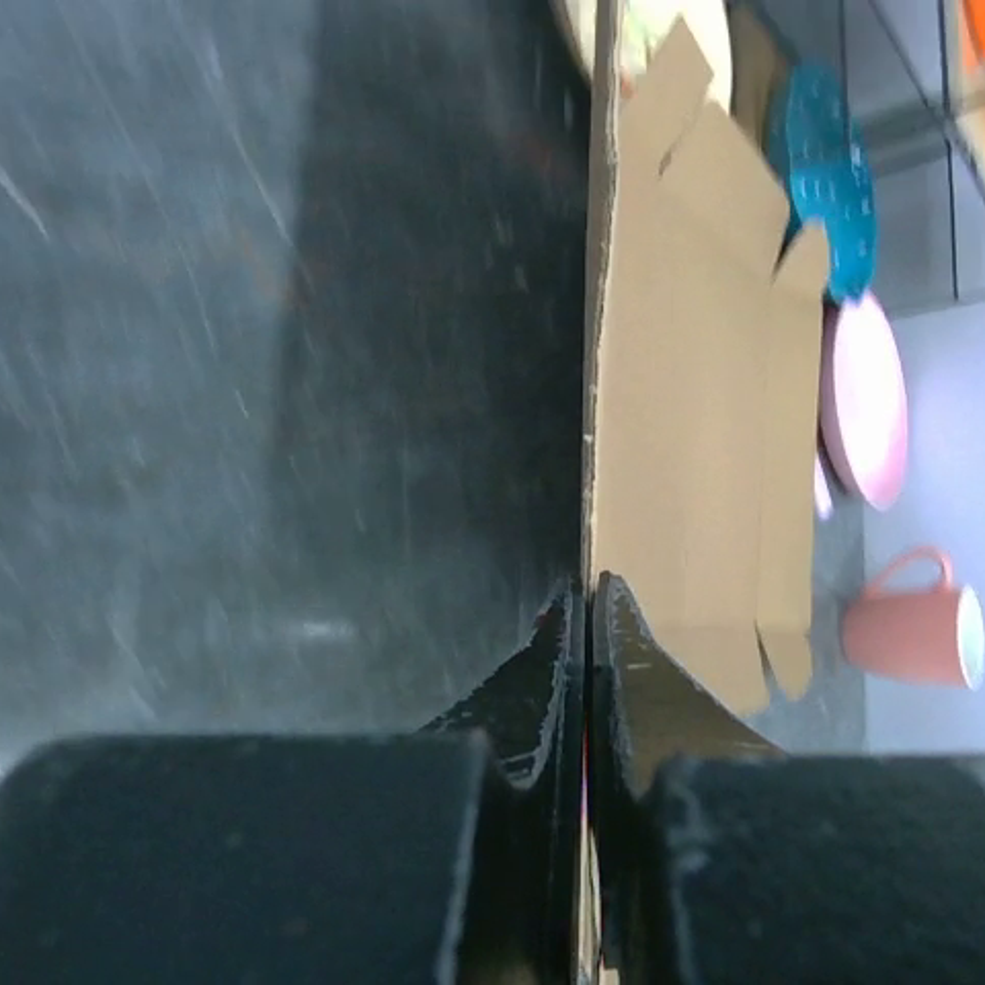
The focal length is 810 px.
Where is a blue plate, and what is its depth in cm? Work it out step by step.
Pixel: (815, 144)
Edge pixels: (792, 71), (856, 298)
Size in pixels = √((856 − 792)² + (298 − 71)²) = 236 px
True size ≈ 19.2 cm
Distance = focal length × true size / size in pixels = 810 × 19.2 / 236 = 65.9 cm
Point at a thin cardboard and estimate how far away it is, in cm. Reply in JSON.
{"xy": [704, 333], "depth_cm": 48.3}
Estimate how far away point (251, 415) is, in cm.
27.9
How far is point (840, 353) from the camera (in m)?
0.70
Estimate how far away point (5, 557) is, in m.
0.22
